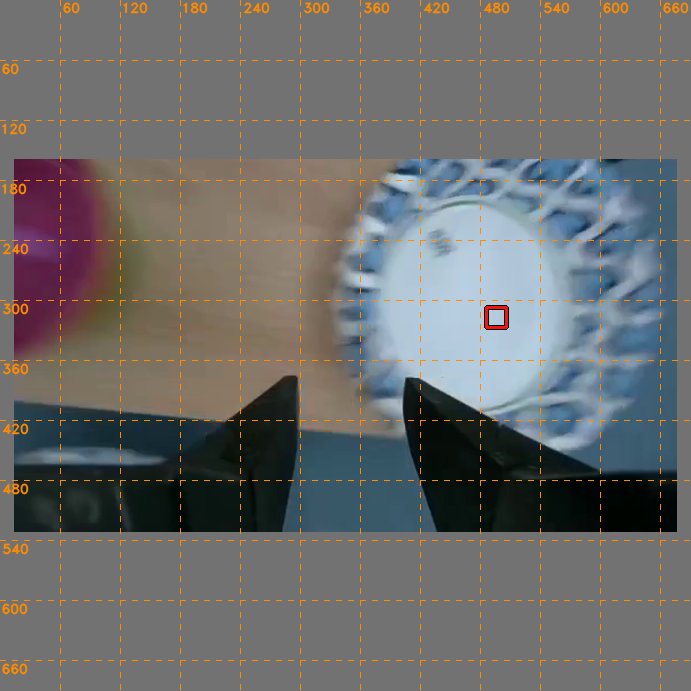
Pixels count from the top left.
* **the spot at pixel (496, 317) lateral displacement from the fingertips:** right 0.11 meters
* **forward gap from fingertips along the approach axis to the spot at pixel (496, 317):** 0.14 meters
